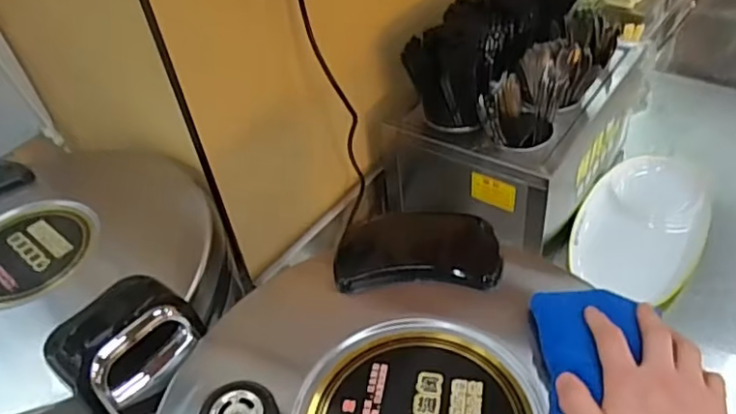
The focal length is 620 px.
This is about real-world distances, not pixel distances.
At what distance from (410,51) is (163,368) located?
560 millimetres

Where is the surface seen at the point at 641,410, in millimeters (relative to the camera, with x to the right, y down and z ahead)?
(193, 143, 434)

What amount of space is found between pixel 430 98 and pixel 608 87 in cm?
32.1

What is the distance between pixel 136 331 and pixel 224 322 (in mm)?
79

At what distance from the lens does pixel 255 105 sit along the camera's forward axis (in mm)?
828

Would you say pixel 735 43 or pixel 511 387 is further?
pixel 735 43

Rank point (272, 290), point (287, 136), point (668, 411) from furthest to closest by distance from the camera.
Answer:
point (287, 136) > point (272, 290) > point (668, 411)

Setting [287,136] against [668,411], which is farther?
[287,136]

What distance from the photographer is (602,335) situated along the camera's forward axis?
0.500 metres

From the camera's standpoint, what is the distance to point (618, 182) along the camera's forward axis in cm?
110.8

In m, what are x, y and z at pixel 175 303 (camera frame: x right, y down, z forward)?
(-0.185, 0.093, 0.600)

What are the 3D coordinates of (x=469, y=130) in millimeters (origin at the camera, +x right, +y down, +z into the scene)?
(160, -120, 977)

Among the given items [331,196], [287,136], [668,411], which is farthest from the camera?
[331,196]

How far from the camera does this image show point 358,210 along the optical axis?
42.97 inches

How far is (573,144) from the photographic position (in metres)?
0.914

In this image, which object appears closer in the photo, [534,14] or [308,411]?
[308,411]

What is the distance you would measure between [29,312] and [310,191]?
456 mm

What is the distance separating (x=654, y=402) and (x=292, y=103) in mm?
607

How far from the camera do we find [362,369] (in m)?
0.524

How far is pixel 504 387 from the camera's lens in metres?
0.500

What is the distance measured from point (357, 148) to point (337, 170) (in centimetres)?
7.1

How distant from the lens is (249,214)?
0.890 meters

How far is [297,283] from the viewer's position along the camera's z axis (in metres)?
0.636
